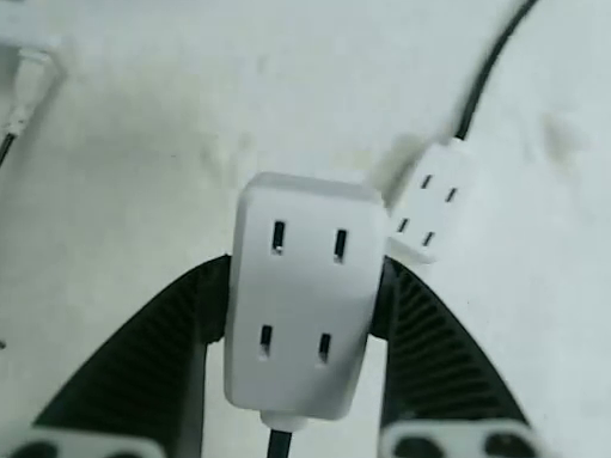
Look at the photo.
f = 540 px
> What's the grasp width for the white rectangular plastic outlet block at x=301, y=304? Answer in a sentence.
From the image, the width of the white rectangular plastic outlet block at x=301, y=304 is estimated at 3.3 centimeters.
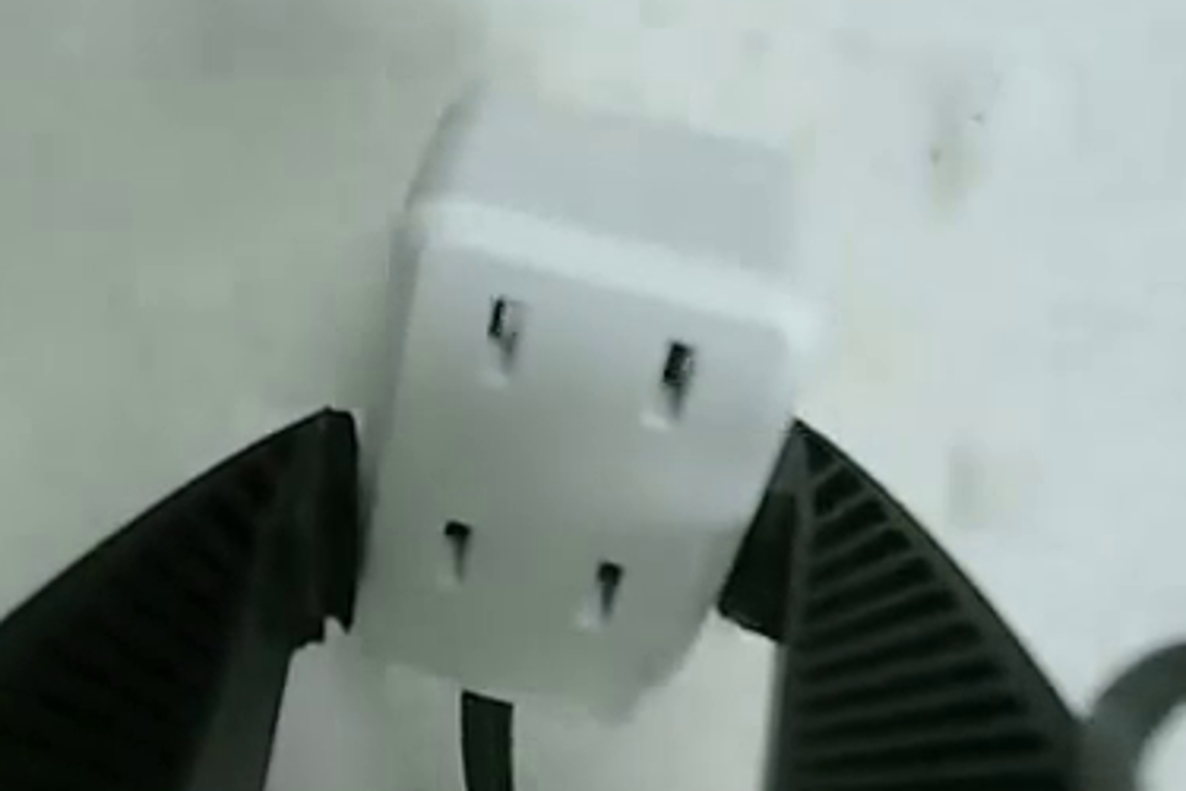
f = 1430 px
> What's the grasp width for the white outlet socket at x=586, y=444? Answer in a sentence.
From the image, the width of the white outlet socket at x=586, y=444 is estimated at 3.3 centimeters.
